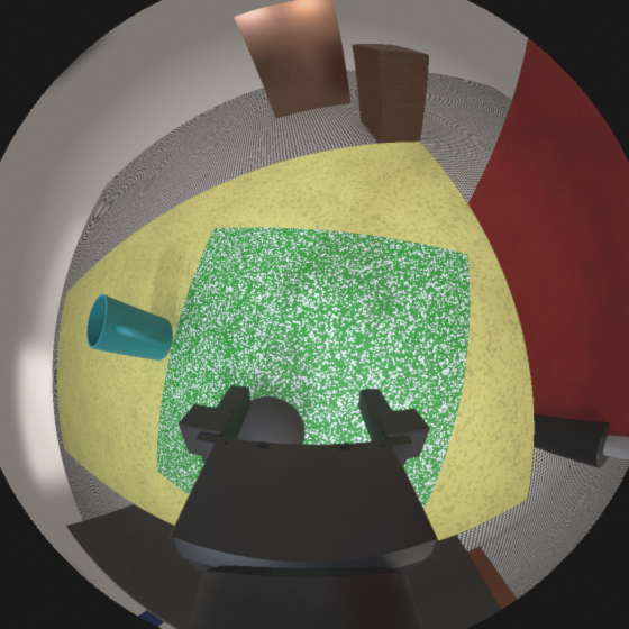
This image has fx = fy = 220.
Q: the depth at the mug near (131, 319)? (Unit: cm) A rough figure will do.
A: 19
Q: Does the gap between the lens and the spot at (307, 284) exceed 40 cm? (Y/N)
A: N.
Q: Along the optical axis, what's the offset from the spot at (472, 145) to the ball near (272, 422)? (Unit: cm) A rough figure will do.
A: -92
